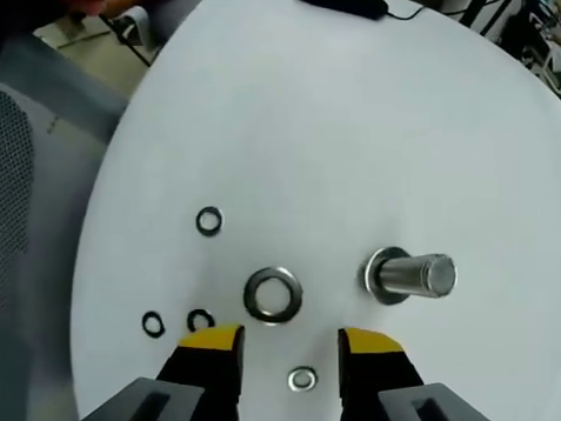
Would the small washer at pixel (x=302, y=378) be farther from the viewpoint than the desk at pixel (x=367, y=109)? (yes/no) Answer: No.
